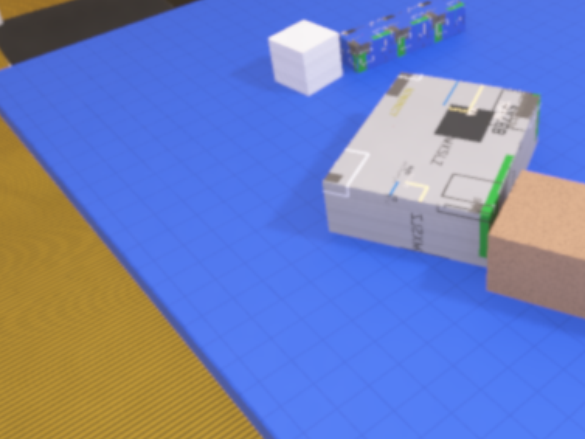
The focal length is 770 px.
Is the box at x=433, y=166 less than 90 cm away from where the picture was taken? yes
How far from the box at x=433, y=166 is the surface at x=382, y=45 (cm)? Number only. 31.1
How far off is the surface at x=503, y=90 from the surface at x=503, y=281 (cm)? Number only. 23.9
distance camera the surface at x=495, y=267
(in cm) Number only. 63.6
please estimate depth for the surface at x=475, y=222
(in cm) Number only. 65.1
